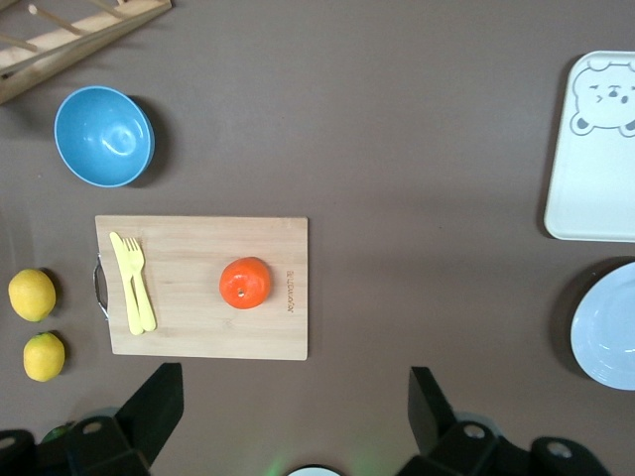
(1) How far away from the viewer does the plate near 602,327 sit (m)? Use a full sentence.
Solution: In camera coordinates, the plate near 602,327 has a depth of 0.608 metres.
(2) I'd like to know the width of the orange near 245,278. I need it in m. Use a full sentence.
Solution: To fit around the orange near 245,278, the fingers should spread 0.073 metres.
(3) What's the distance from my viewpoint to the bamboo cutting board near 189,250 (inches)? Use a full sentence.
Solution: The bamboo cutting board near 189,250 appears at a camera distance of 23.7 inches.
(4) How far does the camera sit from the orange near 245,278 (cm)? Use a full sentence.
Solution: Measured from the camera, the orange near 245,278 is 55.0 centimetres away.
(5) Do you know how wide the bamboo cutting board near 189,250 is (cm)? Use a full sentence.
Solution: The real-world width of the bamboo cutting board near 189,250 is close to 32.5 centimetres.
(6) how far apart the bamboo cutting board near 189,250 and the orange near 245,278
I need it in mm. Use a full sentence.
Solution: As the crow flies, the bamboo cutting board near 189,250 to the orange near 245,278 is 118 millimetres.
